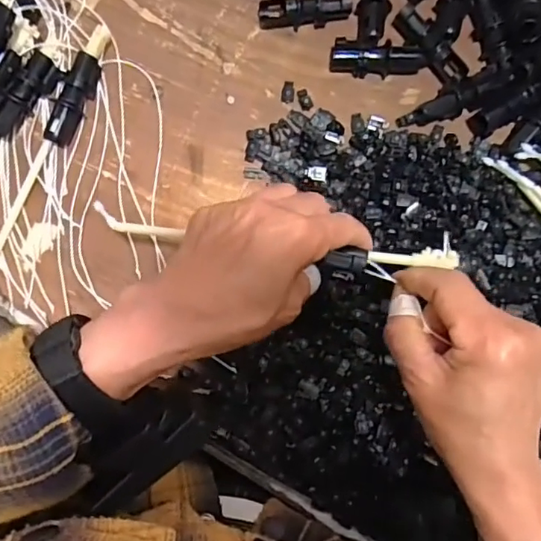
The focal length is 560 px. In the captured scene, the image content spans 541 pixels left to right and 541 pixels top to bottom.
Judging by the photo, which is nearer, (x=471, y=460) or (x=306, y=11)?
(x=471, y=460)

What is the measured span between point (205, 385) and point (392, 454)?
0.446 ft

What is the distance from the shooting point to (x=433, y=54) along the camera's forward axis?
0.411 meters

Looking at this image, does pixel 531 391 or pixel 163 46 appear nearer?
pixel 531 391

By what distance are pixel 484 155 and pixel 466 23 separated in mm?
103

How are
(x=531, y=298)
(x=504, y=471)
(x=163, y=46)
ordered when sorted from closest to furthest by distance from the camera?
(x=504, y=471)
(x=531, y=298)
(x=163, y=46)

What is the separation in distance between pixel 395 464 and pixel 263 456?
0.090m

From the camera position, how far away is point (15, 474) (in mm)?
245

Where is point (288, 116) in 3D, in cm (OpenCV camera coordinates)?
(1.3, -11.4, 41.7)

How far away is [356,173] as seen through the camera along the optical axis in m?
0.408

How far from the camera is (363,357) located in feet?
1.246

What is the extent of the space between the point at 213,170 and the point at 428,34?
18.5 centimetres

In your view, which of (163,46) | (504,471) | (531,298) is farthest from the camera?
(163,46)

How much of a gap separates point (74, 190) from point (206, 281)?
19.0 cm

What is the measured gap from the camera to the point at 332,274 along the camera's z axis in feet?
1.273

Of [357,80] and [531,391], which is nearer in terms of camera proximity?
[531,391]

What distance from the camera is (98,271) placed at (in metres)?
0.399

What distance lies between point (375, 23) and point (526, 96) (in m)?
0.121

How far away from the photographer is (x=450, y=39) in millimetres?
413

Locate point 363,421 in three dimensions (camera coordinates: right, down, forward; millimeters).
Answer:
(63, 103, 382)

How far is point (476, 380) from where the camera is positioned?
262 millimetres

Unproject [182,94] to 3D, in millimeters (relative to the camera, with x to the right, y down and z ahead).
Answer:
(-66, -131, 420)

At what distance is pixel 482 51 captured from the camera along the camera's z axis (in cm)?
42.8
